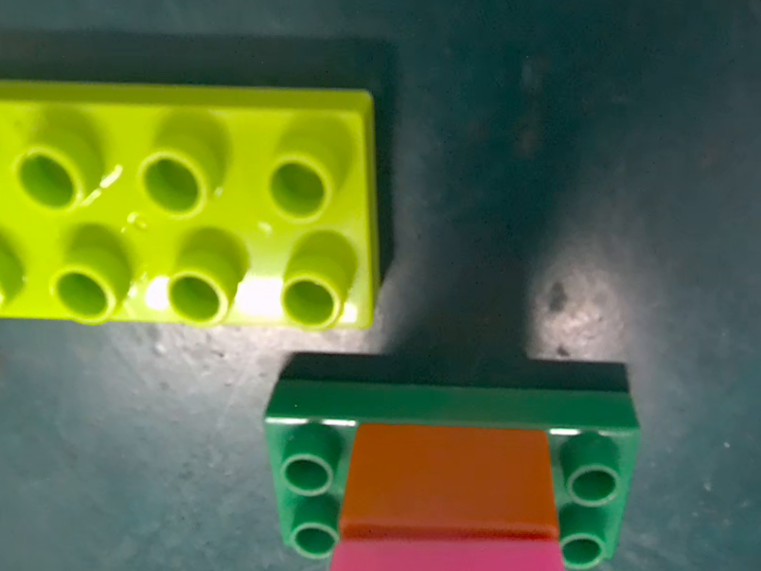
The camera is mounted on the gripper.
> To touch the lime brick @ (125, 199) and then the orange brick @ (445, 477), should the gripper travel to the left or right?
right
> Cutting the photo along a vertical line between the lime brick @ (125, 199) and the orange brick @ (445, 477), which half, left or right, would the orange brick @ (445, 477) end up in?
right
